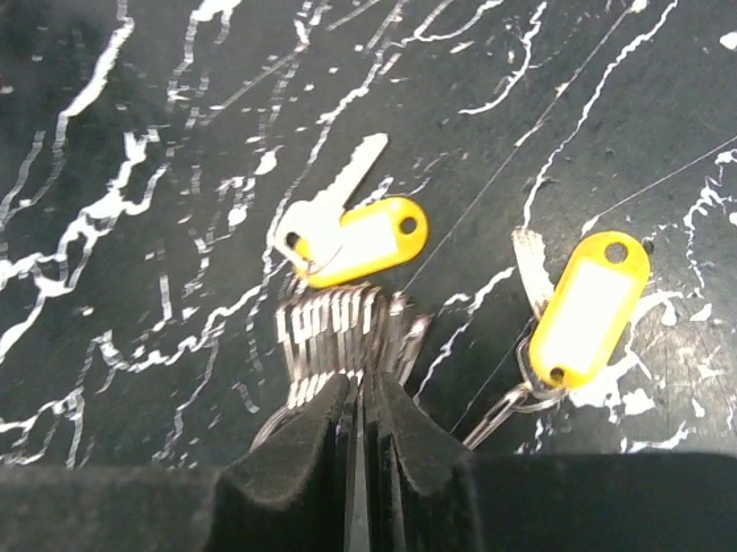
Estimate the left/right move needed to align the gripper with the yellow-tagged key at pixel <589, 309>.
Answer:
About 7.1 centimetres right, I think.
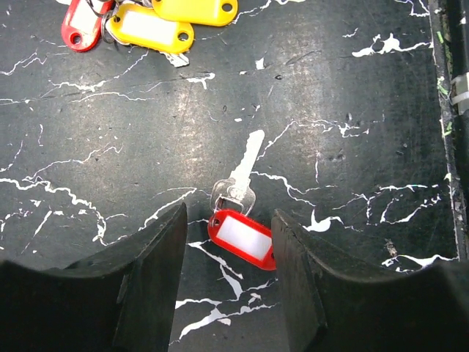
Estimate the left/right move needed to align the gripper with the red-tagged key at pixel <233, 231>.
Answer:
About 0.4 centimetres right, I think.
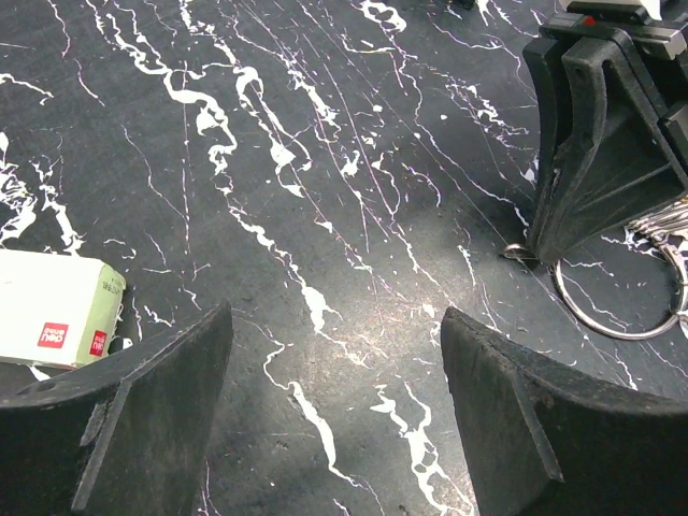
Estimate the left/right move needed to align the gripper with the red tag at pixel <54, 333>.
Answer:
About 13.9 centimetres left, I think.
